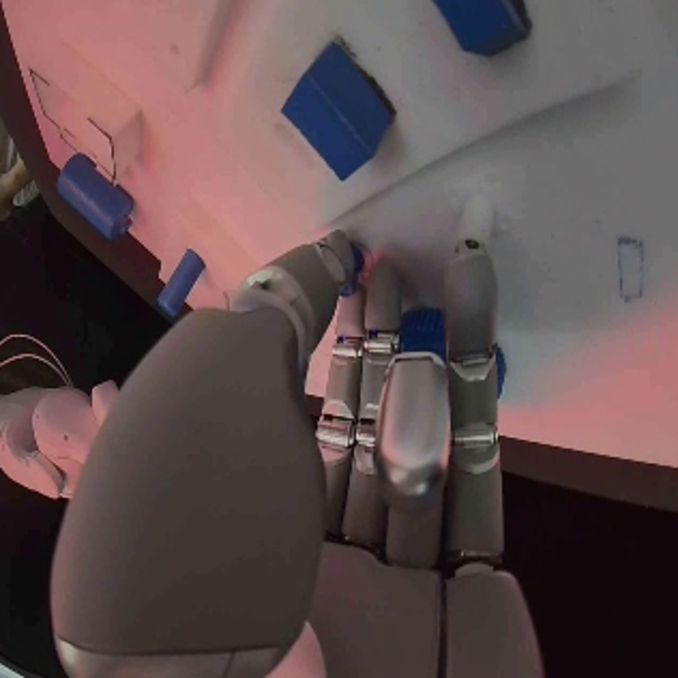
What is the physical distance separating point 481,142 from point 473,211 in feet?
0.056

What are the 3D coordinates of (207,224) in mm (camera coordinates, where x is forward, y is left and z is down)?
(157, 76, -56)

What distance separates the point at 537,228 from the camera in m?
0.077

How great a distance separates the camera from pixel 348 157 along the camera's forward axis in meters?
0.064

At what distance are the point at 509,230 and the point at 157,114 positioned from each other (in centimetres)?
14.9

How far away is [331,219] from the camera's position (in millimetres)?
106

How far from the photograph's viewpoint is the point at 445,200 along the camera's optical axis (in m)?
0.088

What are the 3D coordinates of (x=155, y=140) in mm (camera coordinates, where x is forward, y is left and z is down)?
(121, 91, -87)

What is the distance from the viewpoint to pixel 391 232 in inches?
4.26

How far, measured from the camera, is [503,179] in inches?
2.88

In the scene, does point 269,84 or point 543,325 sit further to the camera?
point 543,325

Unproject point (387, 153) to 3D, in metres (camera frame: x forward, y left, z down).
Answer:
(0.077, -0.015, -0.041)

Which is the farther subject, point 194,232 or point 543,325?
point 194,232

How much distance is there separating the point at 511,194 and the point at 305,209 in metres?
0.070

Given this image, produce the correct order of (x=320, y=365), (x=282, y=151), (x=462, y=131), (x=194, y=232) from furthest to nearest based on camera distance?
(x=320, y=365) > (x=194, y=232) > (x=282, y=151) > (x=462, y=131)

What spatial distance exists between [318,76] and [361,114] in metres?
0.012

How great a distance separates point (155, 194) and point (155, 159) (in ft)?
0.114

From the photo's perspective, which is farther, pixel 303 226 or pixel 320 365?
pixel 320 365

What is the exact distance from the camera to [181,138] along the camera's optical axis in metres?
0.115

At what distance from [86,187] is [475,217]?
0.783 feet

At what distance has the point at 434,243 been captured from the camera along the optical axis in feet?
0.336

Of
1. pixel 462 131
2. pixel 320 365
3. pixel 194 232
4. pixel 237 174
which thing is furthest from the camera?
pixel 320 365

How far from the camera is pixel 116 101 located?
0.098 metres
